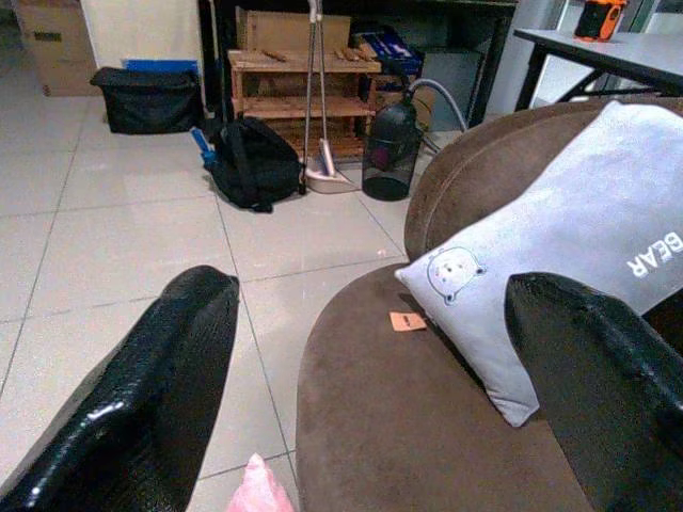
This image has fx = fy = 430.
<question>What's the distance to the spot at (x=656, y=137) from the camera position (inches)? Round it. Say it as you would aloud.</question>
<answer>Twenty inches</answer>
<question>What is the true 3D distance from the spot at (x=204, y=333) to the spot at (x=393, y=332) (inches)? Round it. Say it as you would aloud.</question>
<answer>Twenty-two inches</answer>
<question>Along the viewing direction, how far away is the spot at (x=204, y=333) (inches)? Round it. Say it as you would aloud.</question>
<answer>Three inches</answer>
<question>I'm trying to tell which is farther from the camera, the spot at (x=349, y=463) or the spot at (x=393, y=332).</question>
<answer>The spot at (x=393, y=332)</answer>
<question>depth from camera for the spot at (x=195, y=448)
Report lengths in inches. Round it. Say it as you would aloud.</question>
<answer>Three inches</answer>
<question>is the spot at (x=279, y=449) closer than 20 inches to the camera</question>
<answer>No</answer>
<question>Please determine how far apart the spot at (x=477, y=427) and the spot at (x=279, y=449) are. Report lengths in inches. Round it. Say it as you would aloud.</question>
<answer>Twenty inches</answer>
